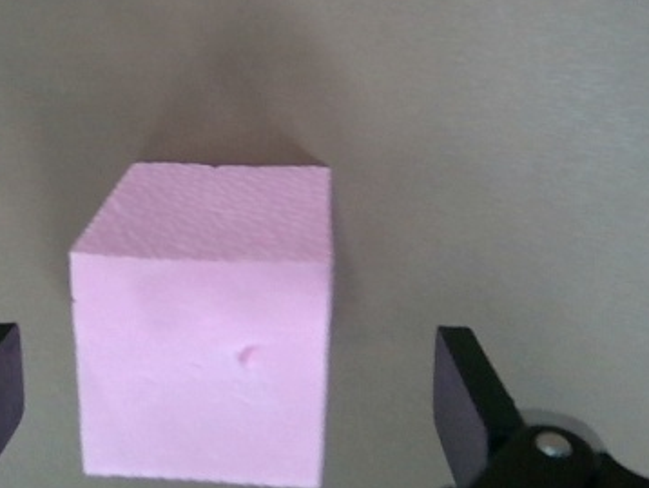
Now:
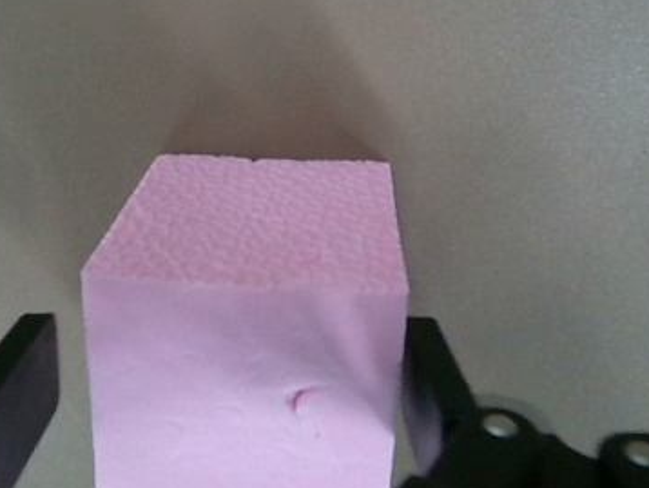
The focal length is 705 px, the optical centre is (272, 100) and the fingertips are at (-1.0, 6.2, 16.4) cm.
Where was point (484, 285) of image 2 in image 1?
[413, 271]
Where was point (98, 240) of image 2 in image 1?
[83, 229]
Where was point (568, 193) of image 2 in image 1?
[491, 191]
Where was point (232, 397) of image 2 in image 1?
[193, 355]
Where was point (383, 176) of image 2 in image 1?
[322, 178]
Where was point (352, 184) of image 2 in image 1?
[296, 184]
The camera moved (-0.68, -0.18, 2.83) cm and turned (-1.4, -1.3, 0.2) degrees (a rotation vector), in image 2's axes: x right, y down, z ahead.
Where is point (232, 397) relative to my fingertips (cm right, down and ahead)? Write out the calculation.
In image 1: (193, 355)
Lens distortion: small
Corrected for the turn = (193, 355) rotated by (1.4, 1.3, -0.2) degrees = (211, 335)
Parallax in y = 335 − 397 = -62 px
Pixels from centre = 335 − 100 = 235 px
Depth = (focal length × move down − pixels from centre × move ahead) ÷ parallax = (705 × (-0.18) − 235 × 2.83) ÷ (-62) = (-126.9 − 665.05) ÷ (-62) = -791.95 ÷ (-62) = 12.8 cm
Right of the camera = (x − centre x) × depth ÷ focal length = (232 − 272) × 12.8 ÷ 705 = -0.7 cm
Down from the camera = (y − centre y) × depth ÷ focal length = (397 − 100) × 12.8 ÷ 705 = 5.4 cm
Offset = (right, down, depth) − fingertips = (-0.7, 5.4, 12.8) − (-1.0, 6.2, 16.4) = (0.3, -0.8, -3.6) cm
Between the fingers? maybe
